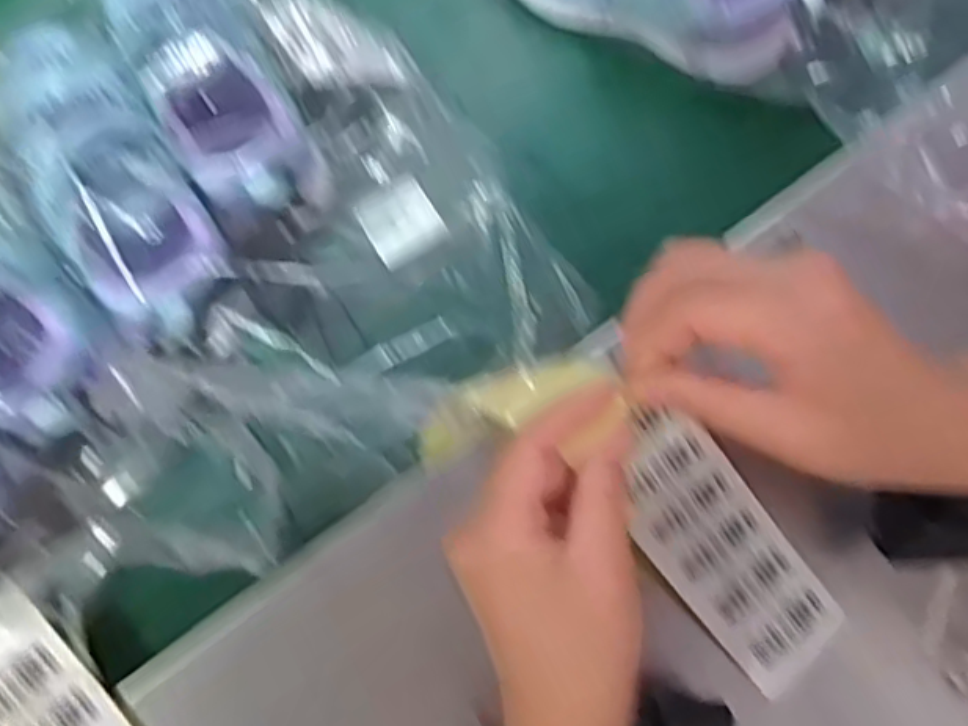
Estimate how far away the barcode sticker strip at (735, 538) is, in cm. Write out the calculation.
Endpoints: (637, 421), (815, 659)
Actual span ≈ 12.6 cm
Span in the image = sqrt((815 - 637)^2 + (659 - 421)^2) = 297 px
Focal length ≈ 890 px
Distance from the camera = focal length * actual span / span in the image = 890 * 12.6 / 297 = 37.8 cm
